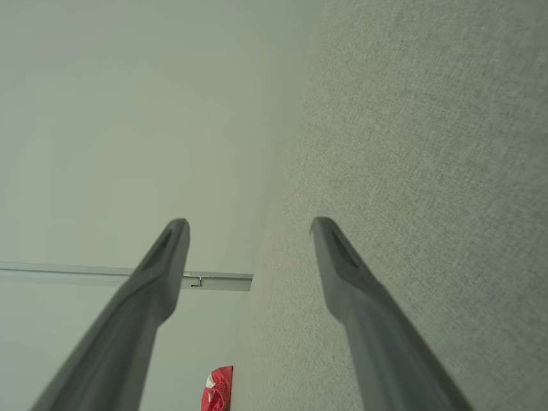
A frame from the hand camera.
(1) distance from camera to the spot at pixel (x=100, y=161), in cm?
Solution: ~67.0 cm.
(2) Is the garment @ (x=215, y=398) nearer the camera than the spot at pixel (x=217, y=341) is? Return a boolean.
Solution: True
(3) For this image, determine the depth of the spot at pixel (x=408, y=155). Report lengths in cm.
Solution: ~17.1 cm.
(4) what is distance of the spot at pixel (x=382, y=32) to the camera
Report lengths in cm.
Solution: ~20.2 cm.
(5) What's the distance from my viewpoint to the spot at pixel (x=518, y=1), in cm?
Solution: ~12.0 cm.
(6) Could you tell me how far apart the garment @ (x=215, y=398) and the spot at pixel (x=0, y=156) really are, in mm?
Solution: ~683 mm.
